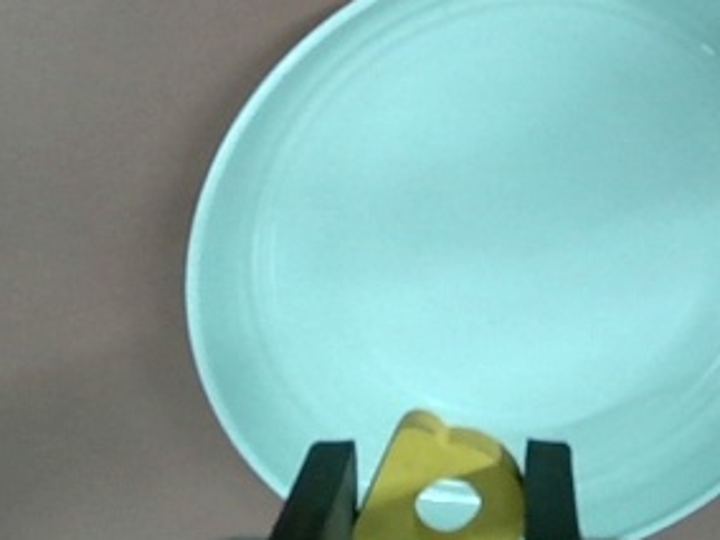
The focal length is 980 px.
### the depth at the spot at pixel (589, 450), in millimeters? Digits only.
329

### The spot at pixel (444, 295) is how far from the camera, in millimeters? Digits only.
303

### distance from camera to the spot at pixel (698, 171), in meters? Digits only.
0.288

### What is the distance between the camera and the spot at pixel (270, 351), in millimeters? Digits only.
298

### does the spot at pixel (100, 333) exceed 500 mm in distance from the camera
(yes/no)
no

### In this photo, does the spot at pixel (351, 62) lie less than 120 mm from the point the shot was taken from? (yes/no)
no

